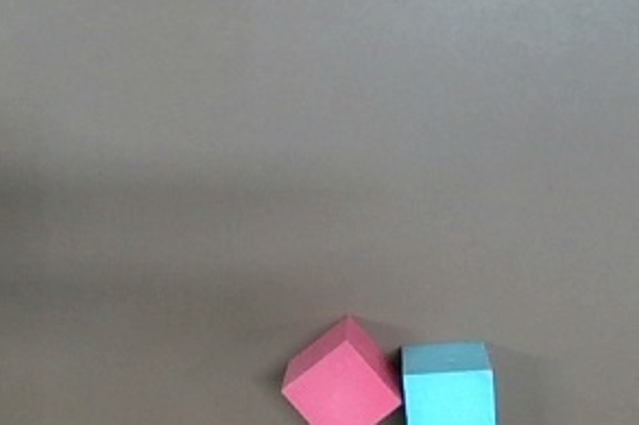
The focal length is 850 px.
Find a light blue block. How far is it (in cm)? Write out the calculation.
Location: (445, 378)
Opposite edges: (406, 401), (493, 395)
Apparent size = √((493 - 406)² + (401 - 395)²) = 87 px
Actual size ≈ 5.9 cm
Depth = focal length × actual size / apparent size = 850 × 5.9 / 87 = 57.6 cm
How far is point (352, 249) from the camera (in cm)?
62.1
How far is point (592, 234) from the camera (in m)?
0.613
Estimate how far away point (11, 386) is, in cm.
64.2
